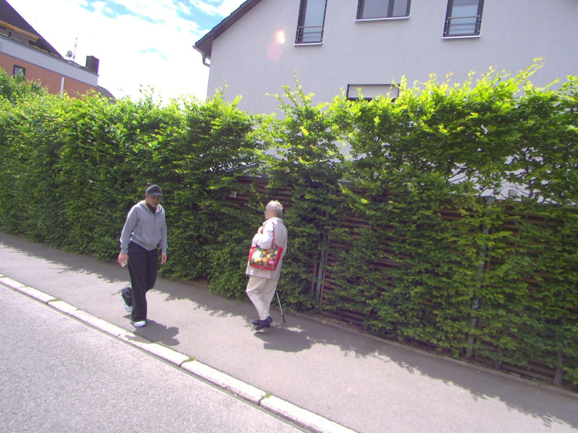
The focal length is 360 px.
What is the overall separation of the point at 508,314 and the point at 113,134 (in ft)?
21.8

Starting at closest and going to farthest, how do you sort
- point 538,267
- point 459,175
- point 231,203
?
point 538,267
point 459,175
point 231,203

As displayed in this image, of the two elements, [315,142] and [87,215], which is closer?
[315,142]

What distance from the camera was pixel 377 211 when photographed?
4486 mm

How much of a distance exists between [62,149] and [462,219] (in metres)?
7.99

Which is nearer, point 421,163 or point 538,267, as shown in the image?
point 538,267

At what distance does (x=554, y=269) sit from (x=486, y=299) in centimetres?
73

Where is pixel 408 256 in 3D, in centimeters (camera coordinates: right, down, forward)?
(153, 49, 453)

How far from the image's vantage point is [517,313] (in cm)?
384

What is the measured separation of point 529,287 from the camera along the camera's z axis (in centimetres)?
357

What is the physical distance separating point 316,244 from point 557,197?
295 cm

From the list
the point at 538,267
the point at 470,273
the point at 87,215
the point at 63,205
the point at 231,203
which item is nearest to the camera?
the point at 538,267

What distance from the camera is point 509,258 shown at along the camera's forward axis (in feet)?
12.3

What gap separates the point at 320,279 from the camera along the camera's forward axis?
5181 mm

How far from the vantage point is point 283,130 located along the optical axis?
207 inches

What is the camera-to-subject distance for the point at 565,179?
3412 mm

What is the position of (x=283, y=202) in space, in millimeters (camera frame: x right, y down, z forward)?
(-71, -205, 5679)

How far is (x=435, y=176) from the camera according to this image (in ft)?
14.7

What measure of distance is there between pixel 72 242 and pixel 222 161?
462cm

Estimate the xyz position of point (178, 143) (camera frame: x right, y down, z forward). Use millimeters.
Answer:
(-1882, -1202, 6325)

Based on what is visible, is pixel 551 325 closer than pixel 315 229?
Yes

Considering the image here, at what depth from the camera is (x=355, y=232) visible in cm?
503

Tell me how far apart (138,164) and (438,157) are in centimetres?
530
